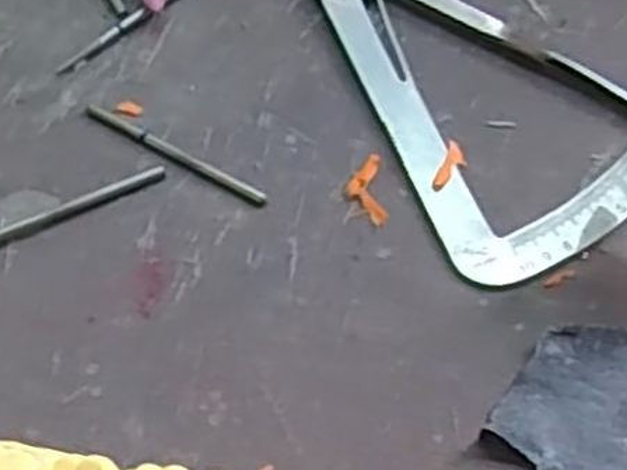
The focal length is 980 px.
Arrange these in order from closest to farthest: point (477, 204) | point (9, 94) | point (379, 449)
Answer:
1. point (379, 449)
2. point (477, 204)
3. point (9, 94)

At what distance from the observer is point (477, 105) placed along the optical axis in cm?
20.5

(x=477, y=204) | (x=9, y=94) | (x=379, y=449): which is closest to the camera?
(x=379, y=449)

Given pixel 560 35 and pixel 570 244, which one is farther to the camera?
pixel 560 35

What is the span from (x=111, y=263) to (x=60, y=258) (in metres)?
0.010

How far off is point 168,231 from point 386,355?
0.165 feet

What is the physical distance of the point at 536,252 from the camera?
186mm

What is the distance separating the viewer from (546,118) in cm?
20.4

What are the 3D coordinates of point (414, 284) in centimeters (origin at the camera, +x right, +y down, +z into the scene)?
(1.9, 1.0, 18.6)

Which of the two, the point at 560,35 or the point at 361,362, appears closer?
the point at 361,362

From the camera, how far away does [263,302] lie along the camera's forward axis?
18.5 centimetres

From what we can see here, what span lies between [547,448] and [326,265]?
0.177 feet

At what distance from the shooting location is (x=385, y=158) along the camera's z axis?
19.9 cm

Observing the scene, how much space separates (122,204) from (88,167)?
0.040ft

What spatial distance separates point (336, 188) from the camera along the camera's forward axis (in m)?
0.197

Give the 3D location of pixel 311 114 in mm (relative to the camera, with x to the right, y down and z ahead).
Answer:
(0, -25, 207)

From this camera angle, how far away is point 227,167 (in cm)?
20.1

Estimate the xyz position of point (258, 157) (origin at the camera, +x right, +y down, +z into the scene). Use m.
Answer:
(-0.011, -0.016, 0.202)

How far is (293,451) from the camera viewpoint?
0.560 ft

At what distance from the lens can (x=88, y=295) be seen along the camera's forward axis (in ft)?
0.616

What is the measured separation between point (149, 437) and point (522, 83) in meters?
0.106

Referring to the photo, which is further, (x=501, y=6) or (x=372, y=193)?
(x=501, y=6)

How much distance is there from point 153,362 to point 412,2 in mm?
99
